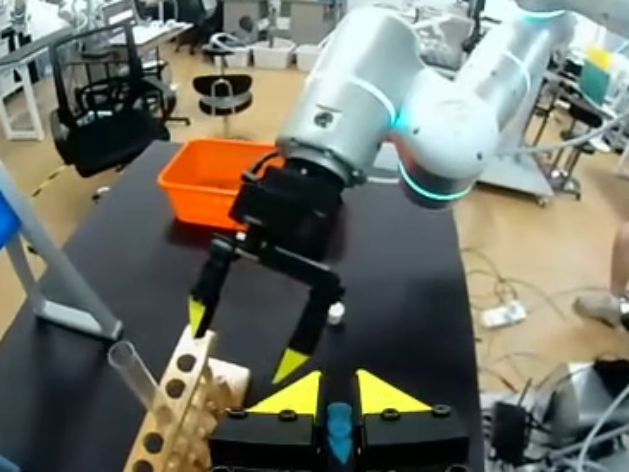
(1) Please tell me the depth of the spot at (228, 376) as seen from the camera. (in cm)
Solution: Estimated at 40cm.
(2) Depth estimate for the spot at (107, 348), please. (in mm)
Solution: It's about 421mm away.
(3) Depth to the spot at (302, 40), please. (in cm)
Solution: I'd estimate 349cm.
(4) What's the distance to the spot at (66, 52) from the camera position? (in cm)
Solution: Roughly 127cm from the viewpoint.
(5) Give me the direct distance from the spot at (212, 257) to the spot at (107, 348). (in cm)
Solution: Roughly 24cm.
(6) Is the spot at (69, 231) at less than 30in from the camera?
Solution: No.
